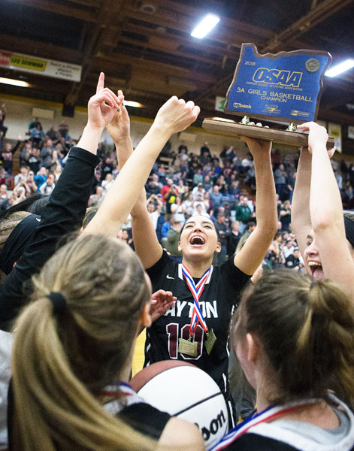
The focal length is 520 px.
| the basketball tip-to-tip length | 22.8 cm |
